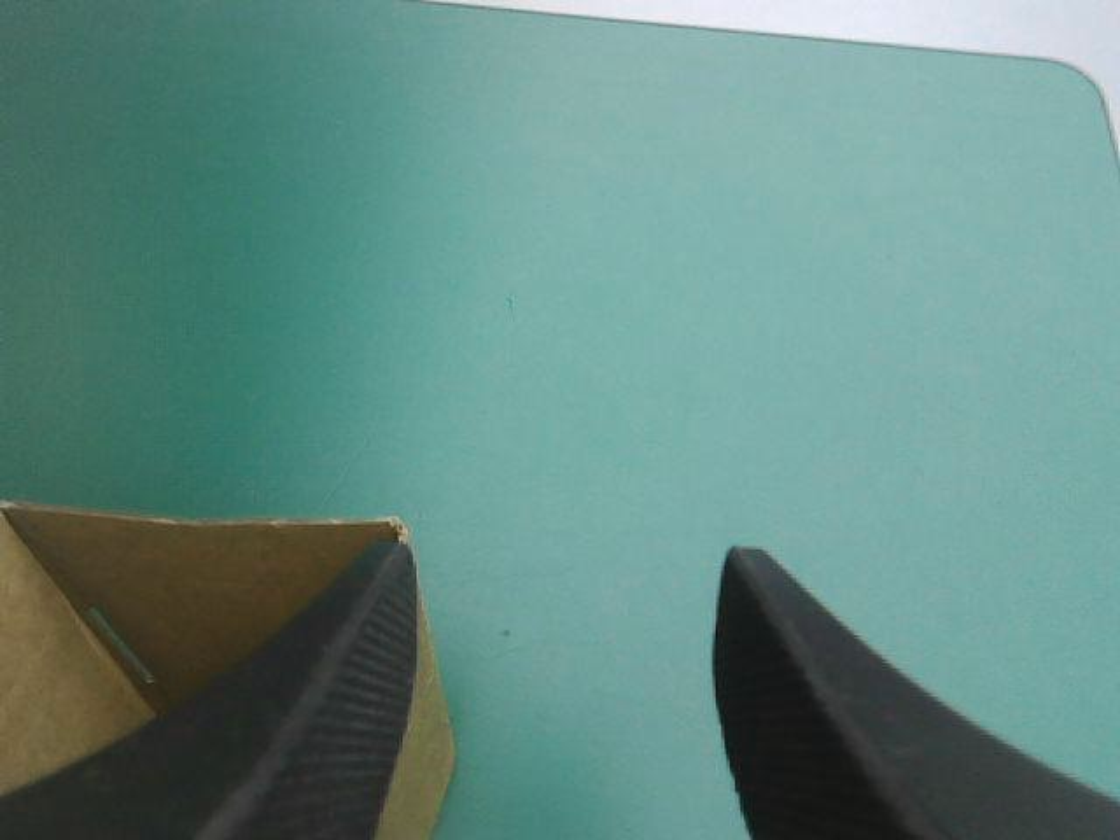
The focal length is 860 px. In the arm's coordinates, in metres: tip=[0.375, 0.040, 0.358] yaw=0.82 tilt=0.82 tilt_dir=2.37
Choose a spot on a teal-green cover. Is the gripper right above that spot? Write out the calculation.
Teal-green cover: at (608, 301)
Where the gripper would land: (534, 742)
Offset right in the picture ≈ 0.033 m
Offset up in the picture ≈ 0.221 m
Picture right, in the arm's axes = (cos(yaw), sin(yaw)) = (cos(0.82), sin(0.82)) = (0.682, 0.731)
Picture up, in the arm's axes = (-sin(yaw), cos(yaw)) = (-0.731, 0.682)
Move = offset right * picture right + offset up * picture up = 0.033 * (0.682, 0.731) + 0.221 * (-0.731, 0.682) = (-0.139, 0.175) m
Target = tip + move = (0.375, 0.040) + (-0.139, 0.175) = (0.236, 0.215) m
Distance to move = sqrt((-0.139)^2 + 0.175^2) = 0.223 m
Lined up (within 0.02 m)? 0.223 >= 0.02, so no
